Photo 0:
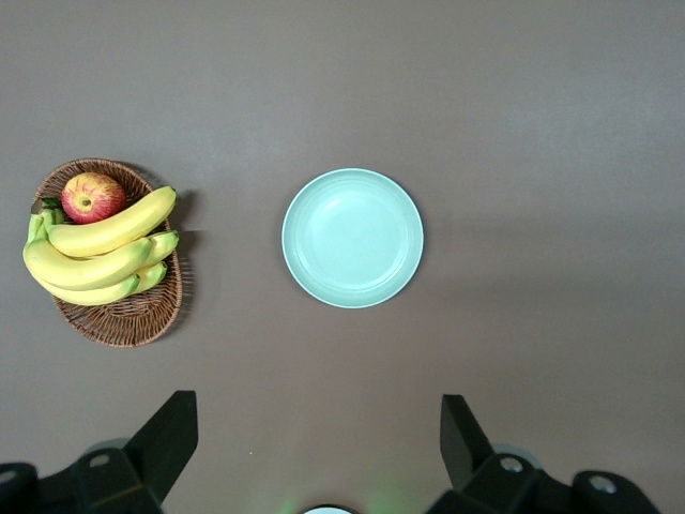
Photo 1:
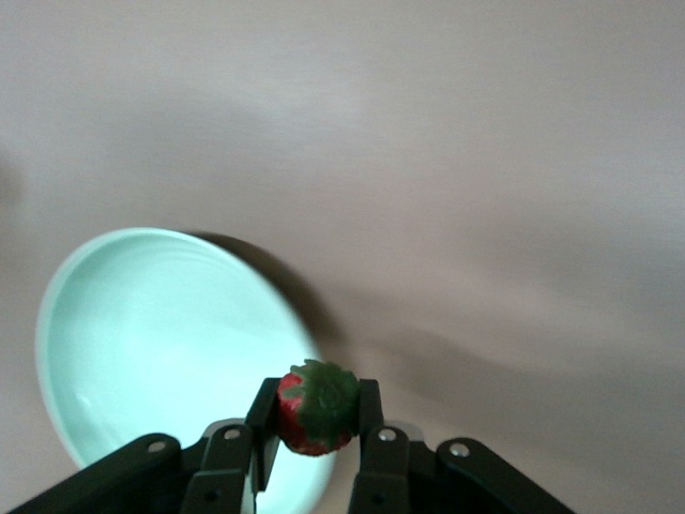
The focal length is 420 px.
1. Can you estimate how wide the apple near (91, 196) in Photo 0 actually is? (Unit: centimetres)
about 7.7 centimeters
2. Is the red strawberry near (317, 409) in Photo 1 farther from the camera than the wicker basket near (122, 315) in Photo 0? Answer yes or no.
no
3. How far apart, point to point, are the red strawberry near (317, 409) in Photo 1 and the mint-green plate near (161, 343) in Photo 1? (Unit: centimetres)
about 16.8 centimeters
